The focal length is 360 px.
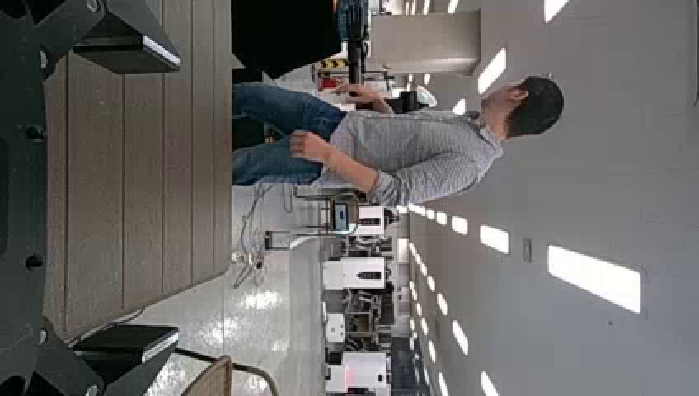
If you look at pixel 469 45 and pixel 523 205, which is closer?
pixel 523 205

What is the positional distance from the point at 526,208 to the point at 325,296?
366.3 cm

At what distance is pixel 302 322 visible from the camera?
4724mm

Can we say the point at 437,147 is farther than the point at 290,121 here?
No

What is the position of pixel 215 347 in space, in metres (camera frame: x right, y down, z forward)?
(-0.934, 1.012, 2.439)

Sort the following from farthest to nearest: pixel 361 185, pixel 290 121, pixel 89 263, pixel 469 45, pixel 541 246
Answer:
pixel 469 45 → pixel 541 246 → pixel 290 121 → pixel 361 185 → pixel 89 263

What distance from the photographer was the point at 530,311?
379.1 centimetres

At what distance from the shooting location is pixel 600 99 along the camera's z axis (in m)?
2.643

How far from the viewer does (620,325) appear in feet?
8.001

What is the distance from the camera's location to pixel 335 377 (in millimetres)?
6147

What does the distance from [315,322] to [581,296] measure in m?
3.701

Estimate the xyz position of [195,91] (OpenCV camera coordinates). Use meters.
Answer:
(-0.285, -0.200, 0.649)

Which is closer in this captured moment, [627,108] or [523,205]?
[627,108]

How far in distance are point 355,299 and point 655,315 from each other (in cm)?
599.2

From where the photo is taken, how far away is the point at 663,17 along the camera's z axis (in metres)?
2.103

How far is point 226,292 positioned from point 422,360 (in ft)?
20.725

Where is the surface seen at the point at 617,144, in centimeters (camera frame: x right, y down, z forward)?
(186.2, -39.3, 247.0)

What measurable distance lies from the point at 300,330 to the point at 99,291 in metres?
4.513

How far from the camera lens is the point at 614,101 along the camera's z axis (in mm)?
2510

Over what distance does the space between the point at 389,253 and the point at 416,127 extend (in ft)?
21.403

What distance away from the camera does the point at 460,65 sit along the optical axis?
5530mm

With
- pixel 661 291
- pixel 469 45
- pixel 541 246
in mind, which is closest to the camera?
pixel 661 291

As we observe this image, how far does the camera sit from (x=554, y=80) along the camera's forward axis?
3290mm
